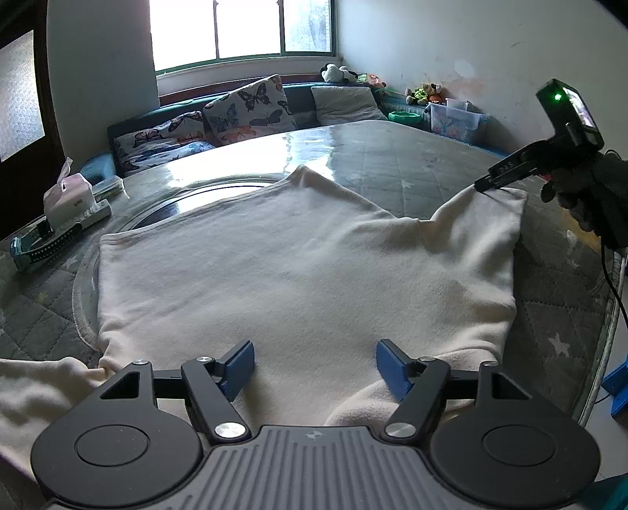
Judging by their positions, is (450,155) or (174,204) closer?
(174,204)

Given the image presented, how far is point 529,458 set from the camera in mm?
41

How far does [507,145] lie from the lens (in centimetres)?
168.7

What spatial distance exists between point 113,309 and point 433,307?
0.246 metres

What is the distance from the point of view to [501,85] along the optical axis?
58.39 inches

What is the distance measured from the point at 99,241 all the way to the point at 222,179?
204mm

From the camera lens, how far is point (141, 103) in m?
1.501

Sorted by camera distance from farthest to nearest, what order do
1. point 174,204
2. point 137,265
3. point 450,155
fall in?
point 450,155, point 174,204, point 137,265

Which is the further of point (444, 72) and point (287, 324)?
point (444, 72)

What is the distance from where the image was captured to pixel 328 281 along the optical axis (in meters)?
0.217

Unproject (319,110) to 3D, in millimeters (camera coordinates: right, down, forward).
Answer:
(30, -1339, 2086)

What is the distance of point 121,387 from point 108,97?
2.223 metres

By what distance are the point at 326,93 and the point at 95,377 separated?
8.067 ft

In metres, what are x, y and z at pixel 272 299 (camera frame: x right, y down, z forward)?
(-0.031, 0.016, 0.207)

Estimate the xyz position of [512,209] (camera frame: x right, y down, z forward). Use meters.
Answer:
(0.229, -0.078, 0.279)

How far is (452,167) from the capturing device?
0.438 m

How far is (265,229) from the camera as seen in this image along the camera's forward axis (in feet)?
0.942

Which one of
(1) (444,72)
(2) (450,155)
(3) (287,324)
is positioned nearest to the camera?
(3) (287,324)

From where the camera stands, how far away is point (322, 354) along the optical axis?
169 mm

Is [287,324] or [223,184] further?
[223,184]

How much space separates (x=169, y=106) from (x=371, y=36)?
2100 millimetres

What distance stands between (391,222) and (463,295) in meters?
0.102

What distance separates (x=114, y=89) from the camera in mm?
1319
